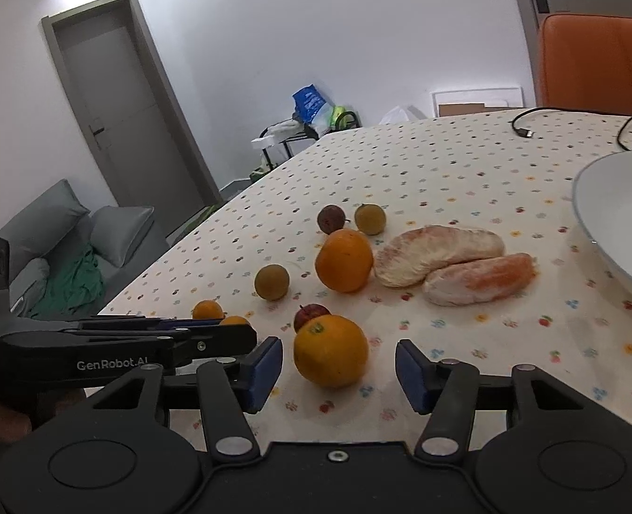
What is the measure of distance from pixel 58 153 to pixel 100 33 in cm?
102.9

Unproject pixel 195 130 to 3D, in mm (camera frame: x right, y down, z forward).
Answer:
(-1001, -1037, 2639)

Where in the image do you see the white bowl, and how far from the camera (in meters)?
[610, 232], 0.167 meters

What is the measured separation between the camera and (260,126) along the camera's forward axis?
2.38 m

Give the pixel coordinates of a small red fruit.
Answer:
[310,314]

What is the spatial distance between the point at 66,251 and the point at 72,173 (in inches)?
22.21

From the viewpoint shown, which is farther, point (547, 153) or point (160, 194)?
point (160, 194)

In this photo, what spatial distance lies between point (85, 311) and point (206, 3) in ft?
6.81

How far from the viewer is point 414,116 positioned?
63.34 inches

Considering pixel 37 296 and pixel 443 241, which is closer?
pixel 443 241

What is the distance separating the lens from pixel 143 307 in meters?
0.33

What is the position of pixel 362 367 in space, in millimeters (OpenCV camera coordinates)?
(23, 56, 170)

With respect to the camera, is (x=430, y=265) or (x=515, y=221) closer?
(x=430, y=265)

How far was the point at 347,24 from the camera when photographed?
1.57m

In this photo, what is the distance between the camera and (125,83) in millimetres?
2185

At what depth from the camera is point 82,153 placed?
1.96m

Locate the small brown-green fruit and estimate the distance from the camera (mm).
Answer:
(271, 282), 254 mm

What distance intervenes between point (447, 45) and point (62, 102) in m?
2.40

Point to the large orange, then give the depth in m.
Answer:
(344,260), 0.223 m

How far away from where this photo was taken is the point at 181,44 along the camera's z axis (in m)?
2.24

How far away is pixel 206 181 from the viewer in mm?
2770

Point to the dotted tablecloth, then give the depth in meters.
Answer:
[469,176], 0.317 meters
